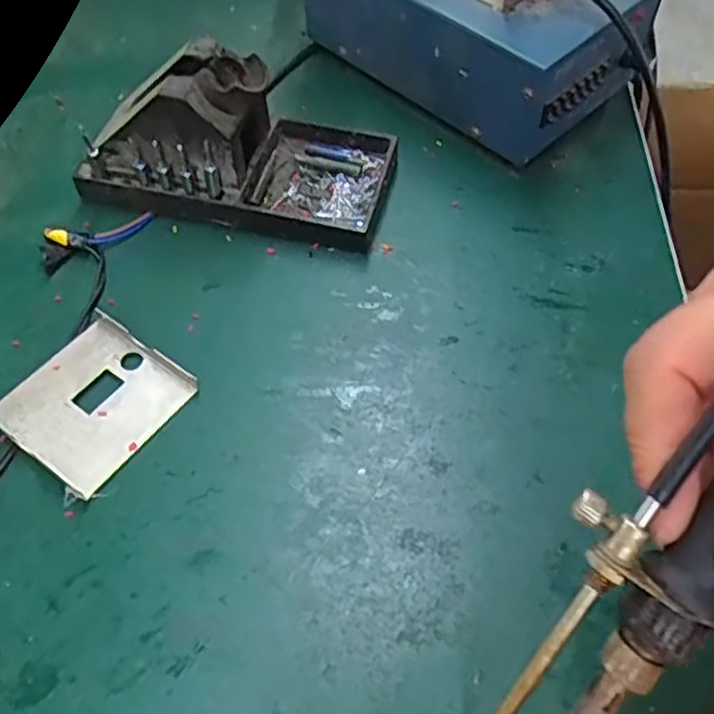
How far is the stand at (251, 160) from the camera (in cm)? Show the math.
Opposite edges: (108, 119), (391, 186)
Actual span ≈ 15.3 cm
Span in pixels = √((391 - 108)² + (186 - 119)²) = 291 px
Focal length ≈ 710 px
Distance = focal length · actual span / span in pixels = 710 · 15.3 / 291 = 37.3 cm
